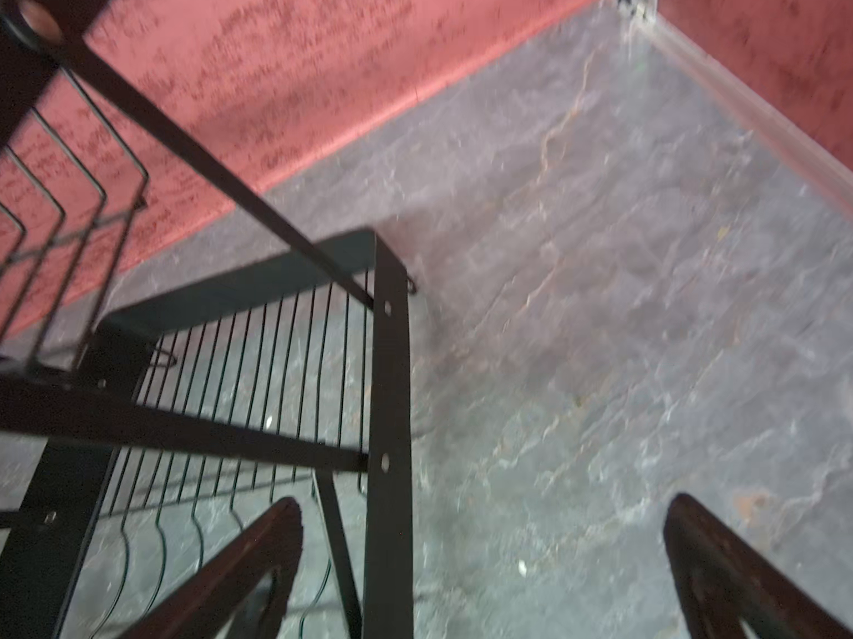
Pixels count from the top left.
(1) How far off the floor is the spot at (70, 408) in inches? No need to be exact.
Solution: 8in
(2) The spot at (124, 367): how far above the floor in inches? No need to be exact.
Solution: 2in
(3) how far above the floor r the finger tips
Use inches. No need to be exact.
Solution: 6in
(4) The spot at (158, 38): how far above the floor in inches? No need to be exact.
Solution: 6in
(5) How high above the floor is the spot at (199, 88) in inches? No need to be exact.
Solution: 4in
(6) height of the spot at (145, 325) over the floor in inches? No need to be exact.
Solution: 2in
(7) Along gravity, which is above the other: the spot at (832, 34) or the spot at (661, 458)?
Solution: the spot at (832, 34)
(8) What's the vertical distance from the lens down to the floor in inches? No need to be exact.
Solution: 10in
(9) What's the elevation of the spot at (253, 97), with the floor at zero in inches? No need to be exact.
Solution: 3in
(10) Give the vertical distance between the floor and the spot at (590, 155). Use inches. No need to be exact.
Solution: 0in
